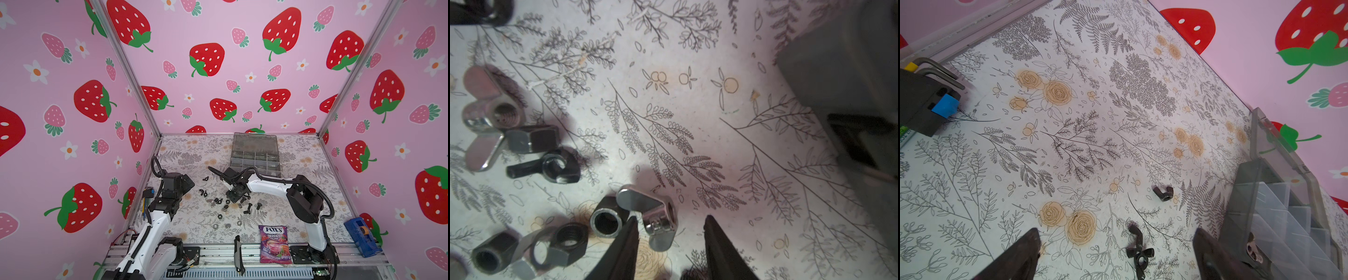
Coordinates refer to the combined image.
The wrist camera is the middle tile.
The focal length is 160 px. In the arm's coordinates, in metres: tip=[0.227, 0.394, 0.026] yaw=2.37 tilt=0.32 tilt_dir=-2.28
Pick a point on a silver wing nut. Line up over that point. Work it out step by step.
Silver wing nut: pixel (651, 210)
Going straight down, the gripper lands at: (670, 226)
Offset right in the image ≈ -0.011 m
Offset up in the image ≈ 0.010 m
Image right, in the arm's axes = (cos(yaw), sin(yaw)) = (cos(2.37), sin(2.37)) = (-0.717, 0.697)
Image up, in the arm's axes = (-sin(yaw), cos(yaw)) = (-0.697, -0.717)
Move = offset right · image right + offset up · image up = -0.011 · (-0.717, 0.697) + 0.010 · (-0.697, -0.717) = (0.001, -0.015) m
New position = tip + move = (0.227, 0.394) + (0.001, -0.015) = (0.228, 0.379) m
Distance to move = √(0.001² + (-0.015)²) = 0.015 m
Lined up already (within 0.02 m)? 0.015 < 0.02, so yes
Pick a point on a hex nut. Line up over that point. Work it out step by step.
Hex nut: pixel (606, 223)
Going straight down, the gripper lands at: (670, 226)
Offset right in the image ≈ -0.041 m
Offset up in the image ≈ -0.002 m
Image right, in the arm's axes = (cos(yaw), sin(yaw)) = (cos(2.37), sin(2.37)) = (-0.717, 0.697)
Image up, in the arm's axes = (-sin(yaw), cos(yaw)) = (-0.697, -0.717)
Move = offset right · image right + offset up · image up = -0.041 · (-0.717, 0.697) + (-0.002) · (-0.697, -0.717) = (0.031, -0.027) m
New position = tip + move = (0.227, 0.394) + (0.031, -0.027) = (0.258, 0.367) m
Distance to move = √(0.031² + (-0.027)²) = 0.041 m
Lined up already (within 0.02 m)? 0.041 ≥ 0.02, so no
